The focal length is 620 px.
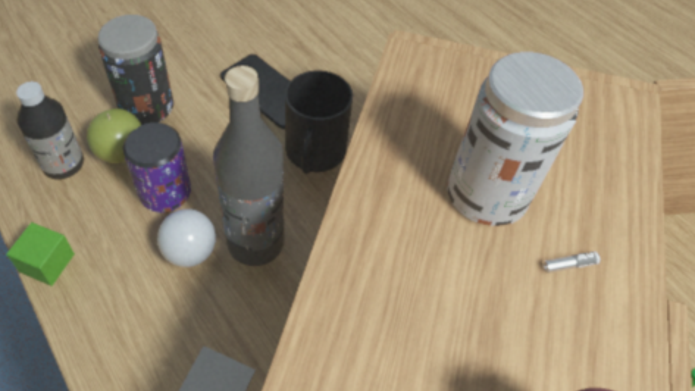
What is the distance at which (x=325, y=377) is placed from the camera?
470 mm

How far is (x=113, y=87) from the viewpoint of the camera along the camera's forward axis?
2.788 feet

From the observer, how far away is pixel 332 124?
810 mm

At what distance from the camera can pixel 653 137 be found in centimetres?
62.8

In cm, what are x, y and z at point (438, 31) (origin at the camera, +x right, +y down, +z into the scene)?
(15.3, -28.1, 107.7)

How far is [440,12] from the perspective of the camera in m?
1.106

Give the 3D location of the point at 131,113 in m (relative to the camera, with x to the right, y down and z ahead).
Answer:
(-0.310, -0.116, 0.858)

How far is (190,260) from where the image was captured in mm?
749

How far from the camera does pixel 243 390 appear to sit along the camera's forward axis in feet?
2.315

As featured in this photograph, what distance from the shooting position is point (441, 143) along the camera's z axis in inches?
23.82

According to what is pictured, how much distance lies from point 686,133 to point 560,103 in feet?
1.207

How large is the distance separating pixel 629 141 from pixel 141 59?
586 millimetres

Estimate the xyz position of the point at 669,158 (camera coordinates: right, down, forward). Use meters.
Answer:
(0.368, -0.045, 0.774)

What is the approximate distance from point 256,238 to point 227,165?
0.133 meters

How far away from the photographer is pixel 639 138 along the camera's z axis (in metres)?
0.626
